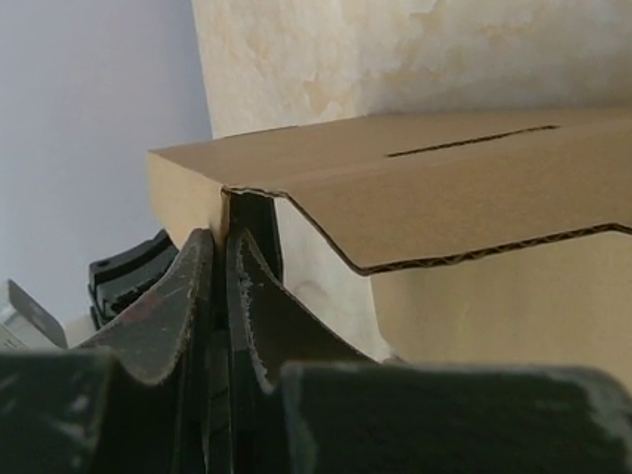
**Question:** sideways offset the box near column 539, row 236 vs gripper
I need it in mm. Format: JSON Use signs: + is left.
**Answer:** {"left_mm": -66}

